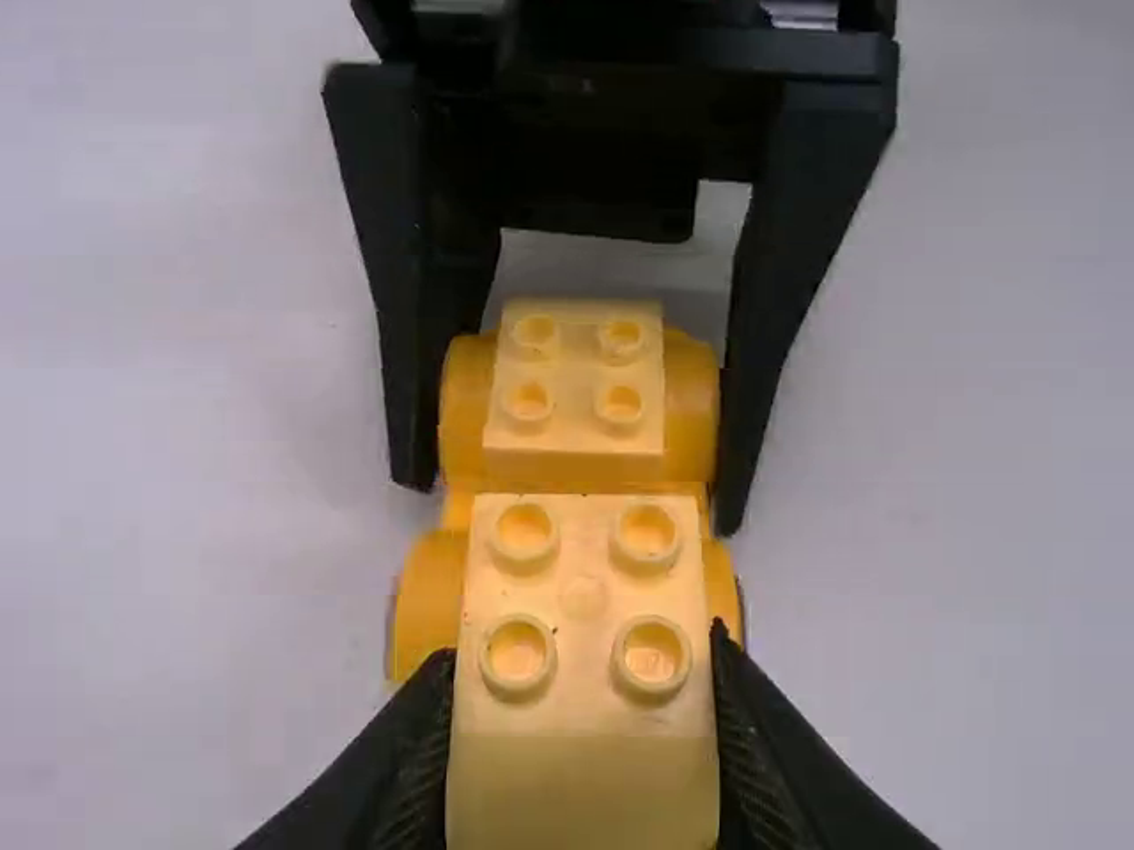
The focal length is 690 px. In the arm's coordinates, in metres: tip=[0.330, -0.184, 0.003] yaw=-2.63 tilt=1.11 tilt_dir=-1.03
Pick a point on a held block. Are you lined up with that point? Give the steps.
Held block: at (580, 707)
Going straight down, the gripper lands at: (585, 682)
Offset right in the picture ~ 0.000 m
Offset up in the picture ~ -0.006 m
Picture right, in the arm's axes = (cos(yaw), sin(yaw)) = (cos(-2.63), sin(-2.63)) = (-0.872, -0.490)
Picture up, in the arm's axes = (-sin(yaw), cos(yaw)) = (0.490, -0.872)
Move = offset right * picture right + offset up * picture up = 0.000 * (-0.872, -0.490) + (-0.006) * (0.490, -0.872) = (-0.003, 0.005) m
Goal = tip + move = (0.330, -0.184) + (-0.003, 0.005) = (0.327, -0.179) m
Distance to move = sqrt((-0.003)**2 + 0.005**2) = 0.006 m
Lined up (within 0.02 m)? 0.006 < 0.02, so yes
